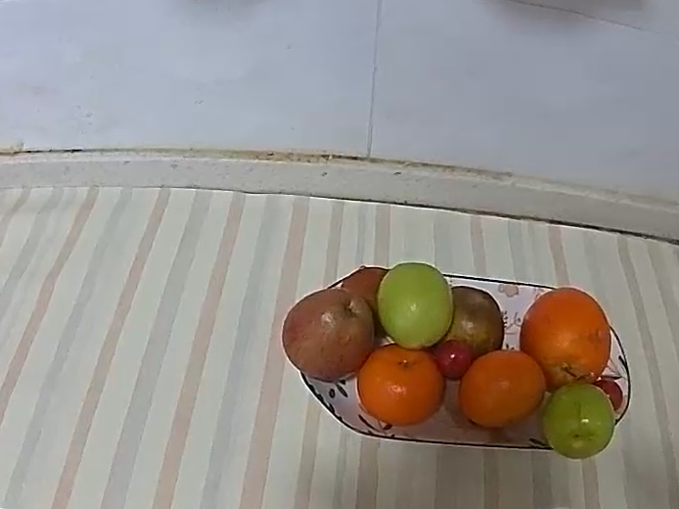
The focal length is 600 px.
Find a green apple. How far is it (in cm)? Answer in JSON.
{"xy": [415, 305], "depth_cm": 40.8}
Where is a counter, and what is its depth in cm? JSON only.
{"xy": [114, 379], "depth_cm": 48.7}
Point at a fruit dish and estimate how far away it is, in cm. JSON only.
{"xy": [467, 435], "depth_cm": 43.6}
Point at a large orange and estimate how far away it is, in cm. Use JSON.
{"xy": [565, 337], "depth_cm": 40.7}
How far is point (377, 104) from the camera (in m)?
0.51
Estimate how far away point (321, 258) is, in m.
0.56
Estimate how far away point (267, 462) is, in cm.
44.2
